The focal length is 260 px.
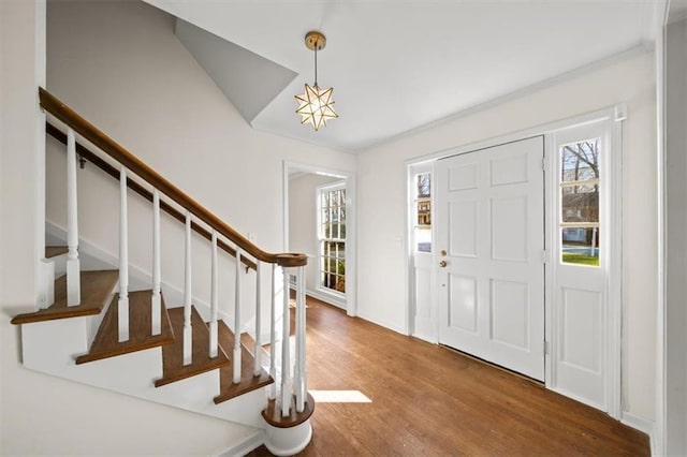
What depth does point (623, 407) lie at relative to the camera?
1663 millimetres

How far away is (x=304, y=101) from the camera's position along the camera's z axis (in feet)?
4.85

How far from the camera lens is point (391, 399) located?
1892mm

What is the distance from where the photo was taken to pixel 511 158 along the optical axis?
221 cm

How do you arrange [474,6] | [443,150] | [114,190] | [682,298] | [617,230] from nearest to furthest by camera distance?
[682,298] < [474,6] < [617,230] < [114,190] < [443,150]

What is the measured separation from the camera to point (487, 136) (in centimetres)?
232

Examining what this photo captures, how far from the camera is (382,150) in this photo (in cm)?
329

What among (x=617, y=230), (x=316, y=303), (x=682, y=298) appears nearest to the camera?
(x=682, y=298)

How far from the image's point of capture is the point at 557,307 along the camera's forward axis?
198 centimetres

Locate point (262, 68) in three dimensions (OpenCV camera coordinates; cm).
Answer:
(-64, -127, 206)

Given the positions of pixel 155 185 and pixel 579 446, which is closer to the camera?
pixel 155 185

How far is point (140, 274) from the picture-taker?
6.83ft

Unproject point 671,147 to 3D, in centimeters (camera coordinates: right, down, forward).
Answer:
(137, -34, 108)

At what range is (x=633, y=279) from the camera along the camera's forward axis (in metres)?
1.62

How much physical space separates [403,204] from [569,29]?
1881 mm

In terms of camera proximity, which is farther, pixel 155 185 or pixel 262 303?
pixel 262 303

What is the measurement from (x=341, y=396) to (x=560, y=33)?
2734 millimetres

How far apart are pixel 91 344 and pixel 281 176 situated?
215 centimetres

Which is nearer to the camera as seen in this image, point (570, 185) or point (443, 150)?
point (570, 185)

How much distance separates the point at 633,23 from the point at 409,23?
1219 millimetres

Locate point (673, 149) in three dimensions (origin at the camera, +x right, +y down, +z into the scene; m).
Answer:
(1.37, -0.33, 1.08)

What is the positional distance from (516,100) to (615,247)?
1306mm

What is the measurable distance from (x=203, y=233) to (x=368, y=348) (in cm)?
196
